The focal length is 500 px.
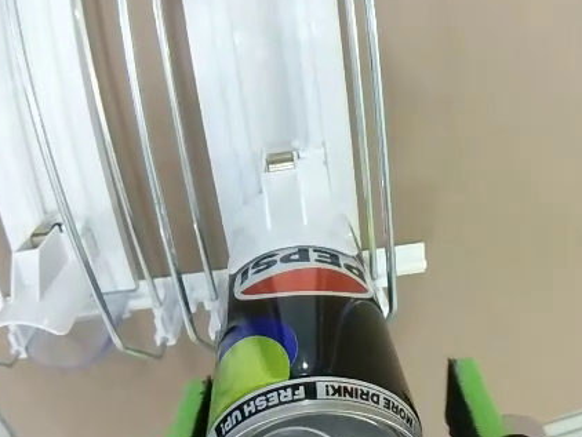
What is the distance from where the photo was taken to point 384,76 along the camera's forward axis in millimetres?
221

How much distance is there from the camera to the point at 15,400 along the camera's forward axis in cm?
29.7

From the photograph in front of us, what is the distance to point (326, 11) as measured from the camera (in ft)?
0.662

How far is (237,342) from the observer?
134mm

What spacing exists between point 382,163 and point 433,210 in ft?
0.125

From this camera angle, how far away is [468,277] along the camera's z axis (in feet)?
0.863

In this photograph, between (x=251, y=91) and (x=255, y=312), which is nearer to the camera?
(x=255, y=312)

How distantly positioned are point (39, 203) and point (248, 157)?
0.358 feet

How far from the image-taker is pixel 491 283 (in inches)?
10.43

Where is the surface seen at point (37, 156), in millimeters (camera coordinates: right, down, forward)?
(-123, -31, 221)

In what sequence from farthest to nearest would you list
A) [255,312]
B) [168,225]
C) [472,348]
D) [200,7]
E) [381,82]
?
1. [472,348]
2. [168,225]
3. [381,82]
4. [200,7]
5. [255,312]

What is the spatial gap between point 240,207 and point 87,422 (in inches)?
7.79

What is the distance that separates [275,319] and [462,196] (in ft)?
0.488

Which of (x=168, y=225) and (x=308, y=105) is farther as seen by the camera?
(x=168, y=225)

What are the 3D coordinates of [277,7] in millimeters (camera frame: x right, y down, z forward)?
(-6, -89, 199)

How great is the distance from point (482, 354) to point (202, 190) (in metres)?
0.193

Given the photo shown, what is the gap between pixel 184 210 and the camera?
0.239 meters

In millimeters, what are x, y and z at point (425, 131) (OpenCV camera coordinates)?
(64, -42, 231)

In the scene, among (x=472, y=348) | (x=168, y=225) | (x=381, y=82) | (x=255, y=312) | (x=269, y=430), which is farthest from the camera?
(x=472, y=348)

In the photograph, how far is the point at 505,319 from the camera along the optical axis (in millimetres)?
275

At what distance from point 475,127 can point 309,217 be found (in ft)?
0.336

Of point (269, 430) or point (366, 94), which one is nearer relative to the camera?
point (269, 430)

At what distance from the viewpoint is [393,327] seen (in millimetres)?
275
